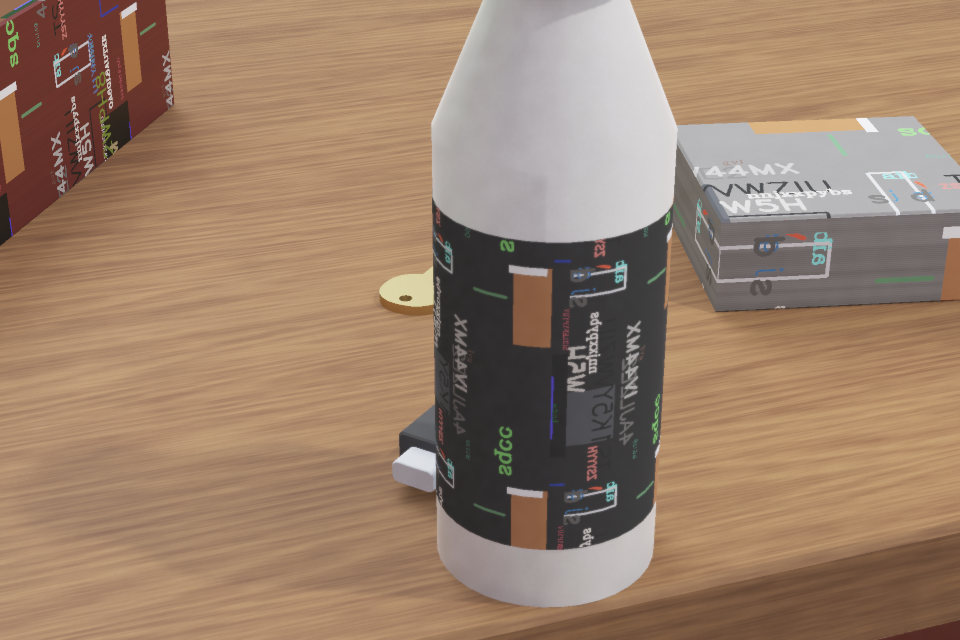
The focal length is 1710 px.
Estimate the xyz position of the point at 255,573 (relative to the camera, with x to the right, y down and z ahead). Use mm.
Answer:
(-50, 56, 378)

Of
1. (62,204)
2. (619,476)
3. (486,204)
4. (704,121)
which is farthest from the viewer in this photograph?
(704,121)

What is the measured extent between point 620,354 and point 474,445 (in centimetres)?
3.7

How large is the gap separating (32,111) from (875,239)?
0.861 feet

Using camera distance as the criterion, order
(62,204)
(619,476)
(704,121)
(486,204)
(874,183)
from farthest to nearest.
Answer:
1. (704,121)
2. (62,204)
3. (874,183)
4. (619,476)
5. (486,204)

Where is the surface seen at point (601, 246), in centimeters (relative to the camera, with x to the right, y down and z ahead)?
(2.3, -1.4, 32.9)

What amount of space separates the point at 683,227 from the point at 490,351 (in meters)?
0.197

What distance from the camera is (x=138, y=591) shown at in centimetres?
37.2

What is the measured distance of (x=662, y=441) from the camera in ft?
1.404

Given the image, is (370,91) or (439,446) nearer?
(439,446)

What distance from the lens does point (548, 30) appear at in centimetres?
31.8

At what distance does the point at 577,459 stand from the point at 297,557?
74 millimetres

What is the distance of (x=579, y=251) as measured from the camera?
0.329m

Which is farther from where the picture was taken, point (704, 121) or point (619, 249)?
point (704, 121)

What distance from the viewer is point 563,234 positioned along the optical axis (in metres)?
0.327

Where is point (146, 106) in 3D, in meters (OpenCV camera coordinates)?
(-0.121, -0.077, 0.617)

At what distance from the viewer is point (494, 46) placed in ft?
1.061

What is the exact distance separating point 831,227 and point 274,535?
0.615 feet

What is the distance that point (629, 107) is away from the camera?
1.064 feet

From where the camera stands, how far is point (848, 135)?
534mm

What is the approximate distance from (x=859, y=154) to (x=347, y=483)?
0.670 feet

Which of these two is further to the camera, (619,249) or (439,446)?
(439,446)

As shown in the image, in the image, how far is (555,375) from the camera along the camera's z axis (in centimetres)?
34.1
